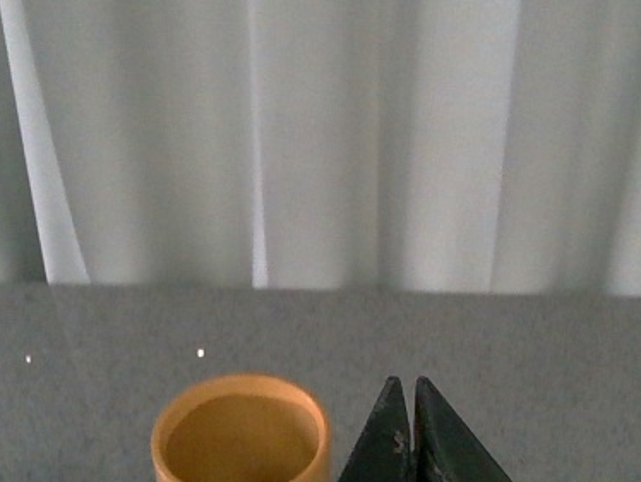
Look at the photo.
Operator: What is the depth value of point <523, 112>?
(A) 118.3cm (B) 54.1cm (C) 258.7cm (D) 565.6cm
Robot: B
Operator: Camera-to-point <499, 107> range?
(A) 79.6cm (B) 53.7cm
Robot: B
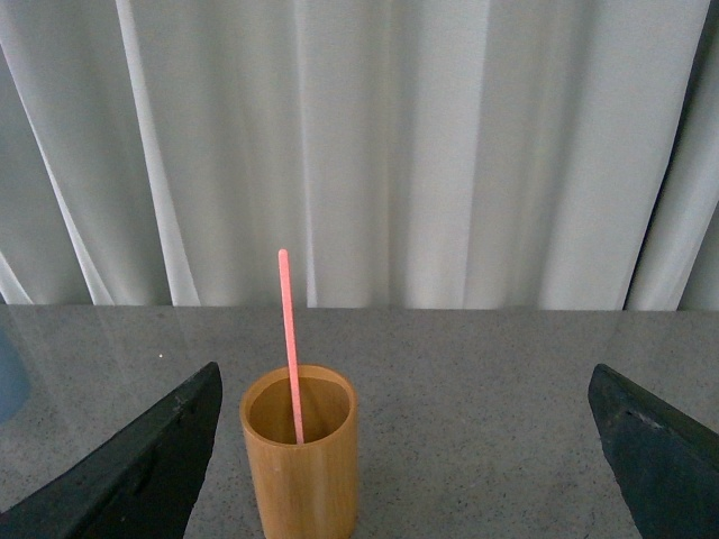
Operator: What is the depth value of point <567, 30>?
(A) 47.8cm (B) 22.4cm
Robot: A
Operator: Camera-to-point <370, 374> range?
(A) 95.5cm (B) 173.4cm (C) 52.6cm (D) 314.6cm
Robot: C
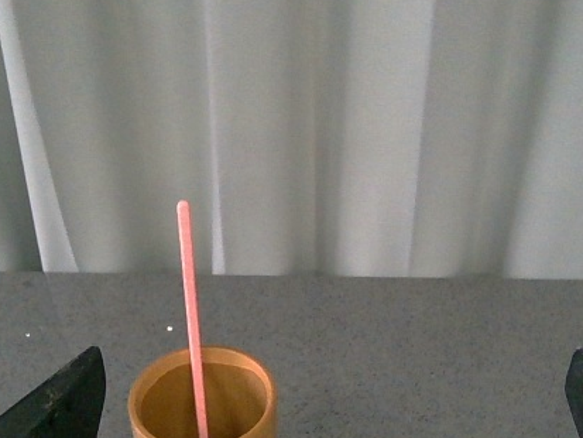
Operator: What is the depth value of point <208, 413>?
(A) 35.4cm (B) 20.1cm
Robot: A
Operator: Camera-to-point <353, 233> range?
(A) 123.0cm (B) 62.9cm
Robot: B
